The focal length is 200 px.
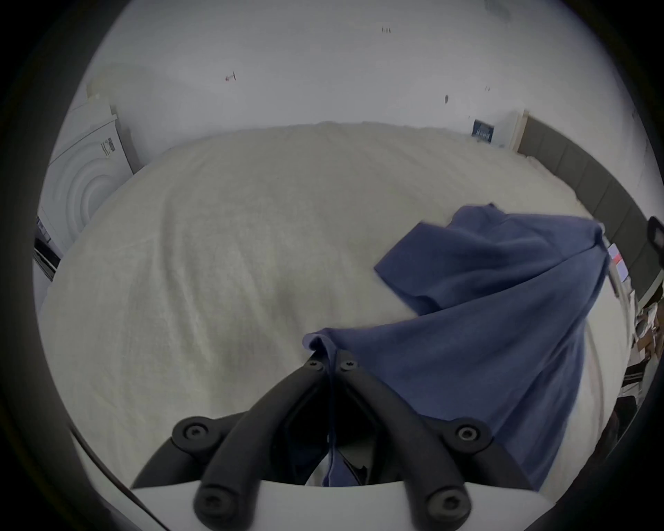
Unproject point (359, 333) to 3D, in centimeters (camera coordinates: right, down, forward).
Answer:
(2.0, 5.0, 14.1)

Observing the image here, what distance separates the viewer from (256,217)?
231 mm

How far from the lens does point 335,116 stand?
2.269 ft

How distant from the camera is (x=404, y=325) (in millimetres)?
140

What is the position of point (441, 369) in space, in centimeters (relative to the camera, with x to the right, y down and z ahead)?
(8.3, 7.9, 12.2)

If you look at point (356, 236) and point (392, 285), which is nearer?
point (392, 285)

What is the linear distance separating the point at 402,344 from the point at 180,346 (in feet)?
0.62

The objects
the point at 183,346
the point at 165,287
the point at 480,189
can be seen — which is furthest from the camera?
the point at 480,189

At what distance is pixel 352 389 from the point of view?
2.88 inches

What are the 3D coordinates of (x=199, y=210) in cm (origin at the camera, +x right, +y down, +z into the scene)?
(-20.4, -8.6, 24.9)

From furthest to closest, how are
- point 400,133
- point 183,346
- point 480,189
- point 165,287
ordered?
point 400,133, point 480,189, point 165,287, point 183,346

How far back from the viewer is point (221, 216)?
9.31 inches

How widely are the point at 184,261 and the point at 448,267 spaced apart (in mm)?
286

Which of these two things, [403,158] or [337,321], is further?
[403,158]

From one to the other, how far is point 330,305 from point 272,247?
9.0 cm

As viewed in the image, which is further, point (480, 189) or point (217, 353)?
point (480, 189)

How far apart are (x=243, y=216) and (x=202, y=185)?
0.17 metres

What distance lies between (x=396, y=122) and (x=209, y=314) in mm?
1002

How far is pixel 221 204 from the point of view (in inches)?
10.02

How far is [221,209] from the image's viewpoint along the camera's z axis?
0.25 m

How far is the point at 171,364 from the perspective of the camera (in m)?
0.12

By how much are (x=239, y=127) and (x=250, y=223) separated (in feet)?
2.54

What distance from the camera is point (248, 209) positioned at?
9.55 inches
